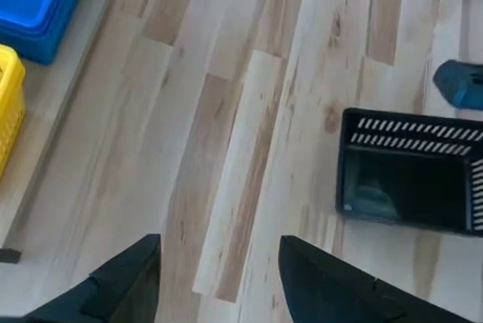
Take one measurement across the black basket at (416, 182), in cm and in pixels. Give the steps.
Real span ≈ 12.2 cm
Edges: (426, 227), (439, 118)
Span in pixels = √((439 − 426)² + (227 − 118)²) = 110 px
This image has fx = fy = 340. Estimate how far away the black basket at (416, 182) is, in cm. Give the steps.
Distance = focal length × real span / span in pixels = 340 × 12.2 / 110 = 37.7 cm
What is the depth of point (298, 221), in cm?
36.0
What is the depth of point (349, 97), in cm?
40.6
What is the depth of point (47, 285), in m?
0.31
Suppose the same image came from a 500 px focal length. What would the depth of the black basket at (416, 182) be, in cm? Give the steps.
Distance = focal length × real span / span in pixels = 500 × 12.2 / 110 = 55.5 cm
